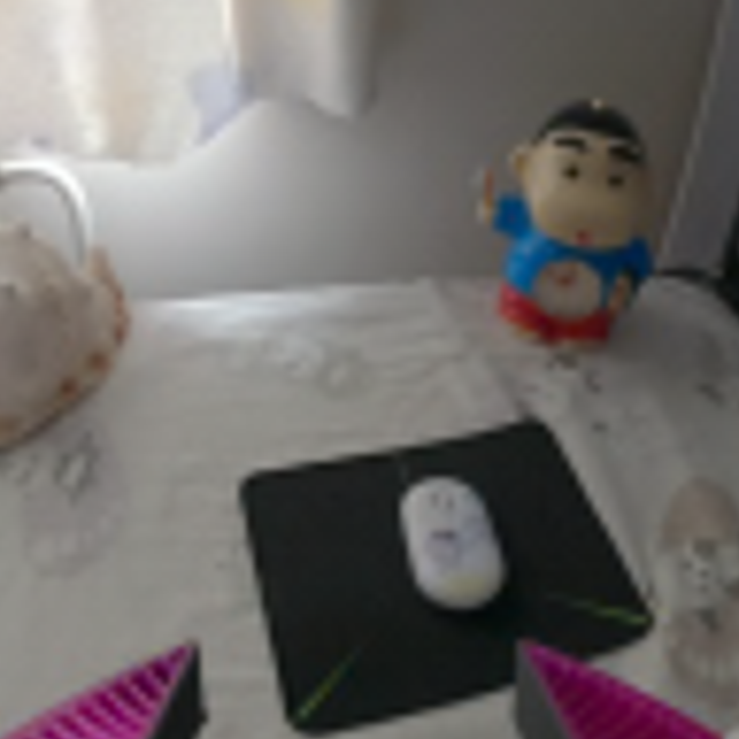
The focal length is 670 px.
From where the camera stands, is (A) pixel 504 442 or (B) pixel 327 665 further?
(A) pixel 504 442

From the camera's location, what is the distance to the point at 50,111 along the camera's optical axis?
0.637 metres

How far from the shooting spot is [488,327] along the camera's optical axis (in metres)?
0.642

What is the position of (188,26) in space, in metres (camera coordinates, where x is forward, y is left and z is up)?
(0.581, 0.175, 0.336)

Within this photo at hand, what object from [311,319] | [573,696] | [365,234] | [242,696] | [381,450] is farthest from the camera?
[365,234]

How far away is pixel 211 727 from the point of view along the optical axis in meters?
0.346

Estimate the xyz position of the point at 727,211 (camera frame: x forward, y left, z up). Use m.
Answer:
(0.904, -0.545, 0.245)

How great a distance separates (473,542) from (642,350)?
1.046 feet

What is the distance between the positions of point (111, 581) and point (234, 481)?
0.120 metres

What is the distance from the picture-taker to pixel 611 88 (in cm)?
78.5

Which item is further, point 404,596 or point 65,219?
point 65,219

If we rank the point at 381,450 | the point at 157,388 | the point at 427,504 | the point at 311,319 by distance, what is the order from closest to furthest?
1. the point at 427,504
2. the point at 381,450
3. the point at 157,388
4. the point at 311,319

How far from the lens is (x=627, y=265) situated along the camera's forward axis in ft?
1.866

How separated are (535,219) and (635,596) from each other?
319 mm

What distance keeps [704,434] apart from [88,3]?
0.717 meters

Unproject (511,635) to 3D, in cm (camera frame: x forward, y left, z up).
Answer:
(40.4, -9.2, -17.0)

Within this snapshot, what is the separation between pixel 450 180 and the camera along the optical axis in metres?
0.855

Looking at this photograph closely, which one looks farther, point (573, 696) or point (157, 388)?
point (157, 388)

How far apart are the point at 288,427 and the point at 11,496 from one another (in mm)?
228

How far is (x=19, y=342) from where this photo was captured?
1.534 ft

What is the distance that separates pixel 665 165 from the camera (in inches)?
34.21

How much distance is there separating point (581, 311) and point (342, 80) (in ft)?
1.143

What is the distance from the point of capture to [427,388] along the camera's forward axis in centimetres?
57.5
